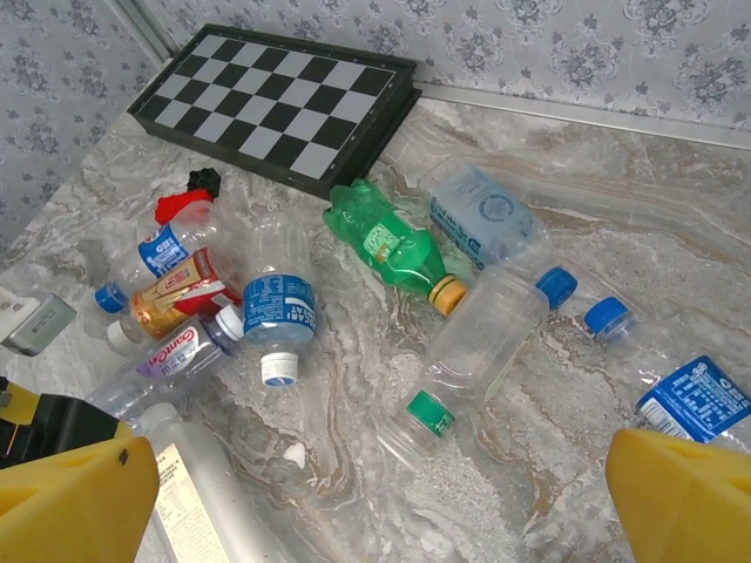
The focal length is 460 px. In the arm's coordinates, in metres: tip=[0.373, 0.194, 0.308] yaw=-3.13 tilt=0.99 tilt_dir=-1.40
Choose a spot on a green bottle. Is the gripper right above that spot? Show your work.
Green bottle: at (403, 251)
Where the gripper would land: (478, 520)
Gap right in the image ≈ -0.034 m
Gap up in the image ≈ 0.200 m
Image right, in the arm's axes = (cos(yaw), sin(yaw)) = (cos(-3.13), sin(-3.13)) = (-1.000, -0.012)
Image up, in the arm's axes = (-sin(yaw), cos(yaw)) = (0.012, -1.000)
Move = gap right × image right + gap up × image up = -0.034 × (-1.000, -0.012) + 0.200 × (0.012, -1.000) = (0.036, -0.200) m
Goal = tip + move = (0.373, 0.194) + (0.036, -0.200) = (0.409, -0.006) m
Length of the move = √(0.036² + (-0.200)²) = 0.203 m
Lined up (within 0.02 m)? 0.203 ≥ 0.02, so no
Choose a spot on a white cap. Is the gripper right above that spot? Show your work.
White cap: at (277, 366)
Where the gripper would land: (478, 520)
Gap right in the image ≈ -0.147 m
Gap up in the image ≈ 0.116 m
Image right, in the arm's axes = (cos(yaw), sin(yaw)) = (cos(-3.13), sin(-3.13)) = (-1.000, -0.012)
Image up, in the arm's axes = (-sin(yaw), cos(yaw)) = (0.012, -1.000)
Move = gap right × image right + gap up × image up = -0.147 × (-1.000, -0.012) + 0.116 × (0.012, -1.000) = (0.148, -0.114) m
Goal = tip + move = (0.373, 0.194) + (0.148, -0.114) = (0.521, 0.080) m
Length of the move = √(0.148² + (-0.114)²) = 0.187 m
Lined up (within 0.02 m)? 0.187 ≥ 0.02, so no
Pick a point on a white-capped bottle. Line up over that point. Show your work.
White-capped bottle: at (279, 296)
Where the gripper would land: (478, 520)
Gap right in the image ≈ -0.141 m
Gap up in the image ≈ 0.173 m
Image right, in the arm's axes = (cos(yaw), sin(yaw)) = (cos(-3.13), sin(-3.13)) = (-1.000, -0.012)
Image up, in the arm's axes = (-sin(yaw), cos(yaw)) = (0.012, -1.000)
Move = gap right × image right + gap up × image up = -0.141 × (-1.000, -0.012) + 0.173 × (0.012, -1.000) = (0.143, -0.171) m
Goal = tip + move = (0.373, 0.194) + (0.143, -0.171) = (0.516, 0.023) m
Length of the move = √(0.143² + (-0.171)²) = 0.223 m
Already lined up (within 0.02 m)? 0.223 ≥ 0.02, so no
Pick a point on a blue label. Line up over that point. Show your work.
Blue label: at (697, 404)
Where the gripper would land: (478, 520)
Gap right in the image ≈ 0.147 m
Gap up in the image ≈ 0.057 m
Image right, in the arm's axes = (cos(yaw), sin(yaw)) = (cos(-3.13), sin(-3.13)) = (-1.000, -0.012)
Image up, in the arm's axes = (-sin(yaw), cos(yaw)) = (0.012, -1.000)
Move = gap right × image right + gap up × image up = 0.147 × (-1.000, -0.012) + 0.057 × (0.012, -1.000) = (-0.146, -0.059) m
Goal = tip + move = (0.373, 0.194) + (-0.146, -0.059) = (0.227, 0.135) m
Length of the move = √((-0.146)² + (-0.059)²) = 0.157 m
Already lined up (within 0.02 m)? 0.157 ≥ 0.02, so no
